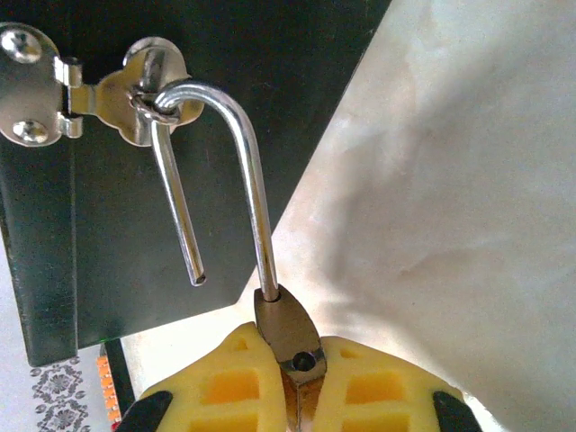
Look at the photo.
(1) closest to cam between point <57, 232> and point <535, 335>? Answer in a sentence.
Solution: That would be point <535, 335>.
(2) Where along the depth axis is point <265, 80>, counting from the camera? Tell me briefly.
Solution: 9.0 centimetres or so.
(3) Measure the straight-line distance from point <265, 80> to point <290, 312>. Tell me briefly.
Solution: Best guess: 6.0 centimetres.
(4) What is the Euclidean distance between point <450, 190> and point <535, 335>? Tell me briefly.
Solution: ~3.5 centimetres
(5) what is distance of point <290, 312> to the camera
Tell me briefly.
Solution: 9.3 centimetres.
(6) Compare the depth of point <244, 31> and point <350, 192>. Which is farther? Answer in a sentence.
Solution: I'd go with point <350, 192>.
